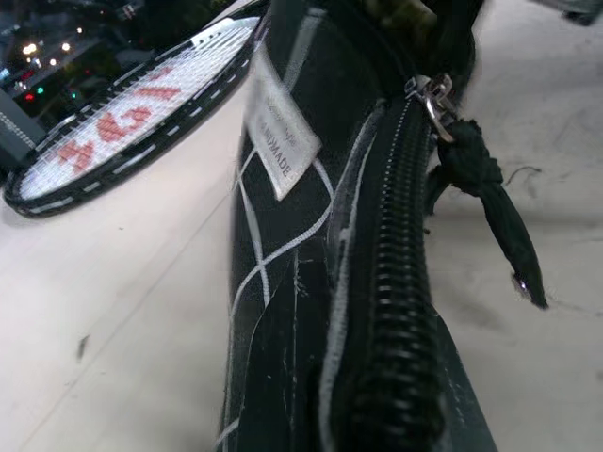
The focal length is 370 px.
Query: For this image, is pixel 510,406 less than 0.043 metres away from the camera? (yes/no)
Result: no
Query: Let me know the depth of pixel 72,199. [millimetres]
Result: approximately 317 millimetres
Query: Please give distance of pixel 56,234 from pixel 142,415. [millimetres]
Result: approximately 222 millimetres
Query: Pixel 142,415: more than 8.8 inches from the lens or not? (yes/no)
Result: no
